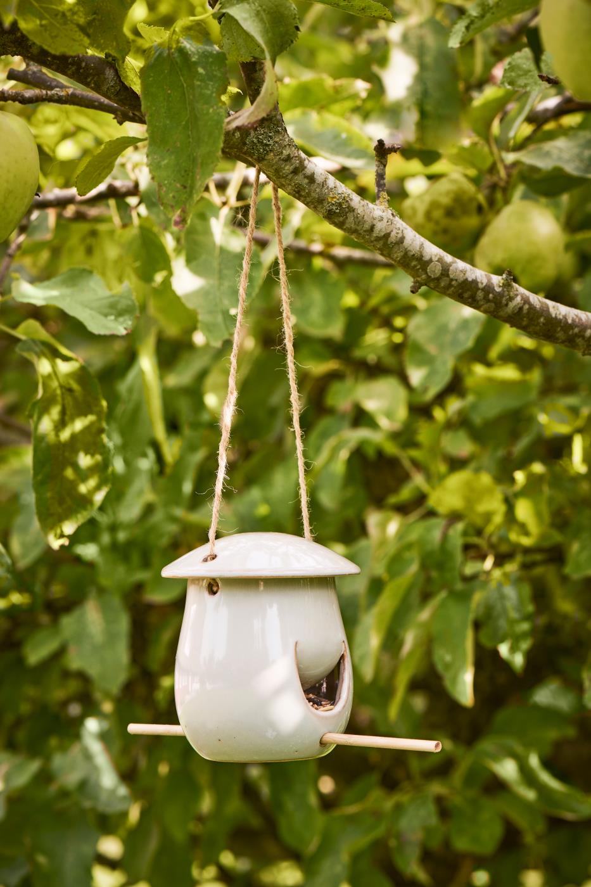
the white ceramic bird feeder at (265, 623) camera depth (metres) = 0.708
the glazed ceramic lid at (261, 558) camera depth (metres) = 0.690
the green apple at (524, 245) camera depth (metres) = 0.894
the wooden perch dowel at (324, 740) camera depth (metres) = 0.710
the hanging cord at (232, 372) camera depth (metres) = 0.704
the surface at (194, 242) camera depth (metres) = 0.917
